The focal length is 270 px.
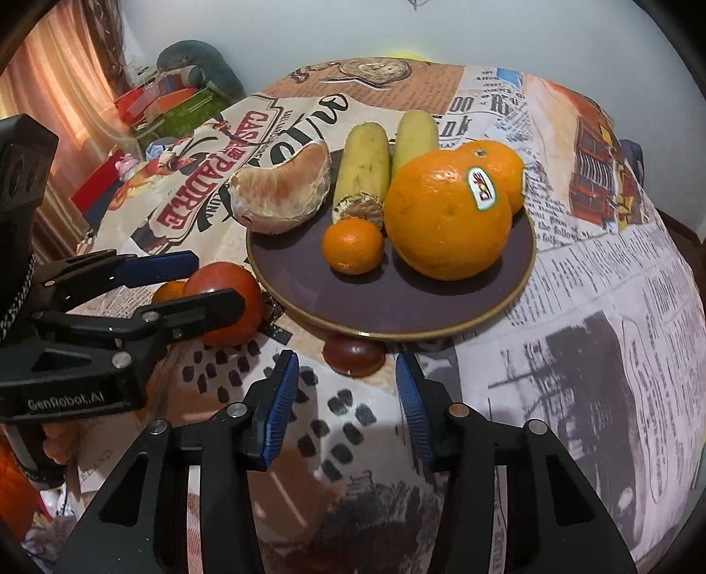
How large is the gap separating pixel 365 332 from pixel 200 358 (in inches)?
4.15

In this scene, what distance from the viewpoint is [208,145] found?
309 mm

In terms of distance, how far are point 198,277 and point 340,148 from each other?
8.62 inches

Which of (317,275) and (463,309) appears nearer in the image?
(463,309)

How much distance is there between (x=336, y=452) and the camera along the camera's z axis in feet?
0.353

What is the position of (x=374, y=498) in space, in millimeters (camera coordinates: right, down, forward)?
(13, 89, 93)

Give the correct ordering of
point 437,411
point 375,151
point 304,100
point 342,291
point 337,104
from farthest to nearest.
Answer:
point 304,100
point 337,104
point 375,151
point 342,291
point 437,411

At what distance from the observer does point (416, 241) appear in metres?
0.121

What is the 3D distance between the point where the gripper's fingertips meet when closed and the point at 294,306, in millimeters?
39

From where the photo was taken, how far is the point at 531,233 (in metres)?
0.144

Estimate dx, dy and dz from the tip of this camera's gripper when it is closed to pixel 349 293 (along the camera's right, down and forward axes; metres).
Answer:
(0.001, -0.036, 0.022)

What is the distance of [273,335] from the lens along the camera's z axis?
15.0cm

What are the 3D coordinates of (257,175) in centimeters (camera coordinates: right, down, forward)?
(-5.2, -6.9, 14.6)

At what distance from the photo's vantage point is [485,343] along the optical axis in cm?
12.7

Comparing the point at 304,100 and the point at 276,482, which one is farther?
the point at 304,100

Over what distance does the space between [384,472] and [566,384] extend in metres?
0.105

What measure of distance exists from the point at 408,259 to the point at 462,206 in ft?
0.125

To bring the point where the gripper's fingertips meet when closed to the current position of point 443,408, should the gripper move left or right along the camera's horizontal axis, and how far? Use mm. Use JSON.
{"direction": "right", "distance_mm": 30}

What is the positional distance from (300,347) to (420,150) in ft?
0.519

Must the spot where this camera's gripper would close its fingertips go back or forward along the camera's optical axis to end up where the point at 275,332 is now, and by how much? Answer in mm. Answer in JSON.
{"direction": "forward", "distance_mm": 22}

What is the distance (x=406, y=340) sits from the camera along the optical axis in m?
0.117

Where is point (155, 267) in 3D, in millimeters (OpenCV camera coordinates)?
(-119, -16, 140)

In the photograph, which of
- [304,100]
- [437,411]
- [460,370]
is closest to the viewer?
[437,411]

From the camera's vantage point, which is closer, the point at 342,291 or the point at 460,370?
the point at 460,370

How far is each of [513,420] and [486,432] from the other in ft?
0.199

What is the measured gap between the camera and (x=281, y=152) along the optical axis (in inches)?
10.70

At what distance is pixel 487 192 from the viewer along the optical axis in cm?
10.3
